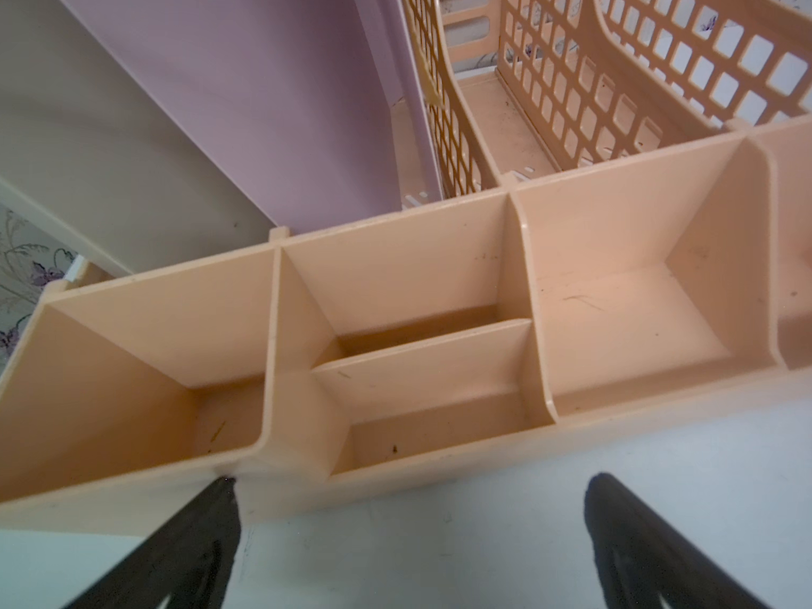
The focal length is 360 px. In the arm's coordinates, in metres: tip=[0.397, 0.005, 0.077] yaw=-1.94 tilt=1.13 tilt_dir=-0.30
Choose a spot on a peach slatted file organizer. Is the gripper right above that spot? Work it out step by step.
Peach slatted file organizer: pixel (685, 283)
Spot straight below the gripper: (438, 525)
Offset right in the image ≈ 0.114 m
Offset up in the image ≈ 0.077 m
Image right, in the arm's axes = (cos(yaw), sin(yaw)) = (cos(-1.94), sin(-1.94)) = (-0.361, -0.933)
Image up, in the arm's axes = (-sin(yaw), cos(yaw)) = (0.933, -0.361)
Move = offset right × image right + offset up × image up = 0.114 × (-0.361, -0.933) + 0.077 × (0.933, -0.361) = (0.031, -0.134) m
Target = tip + move = (0.397, 0.005) + (0.031, -0.134) = (0.428, -0.129) m
Distance to move = √(0.031² + (-0.134)²) = 0.138 m
Lined up (within 0.02 m)? 0.138 ≥ 0.02, so no
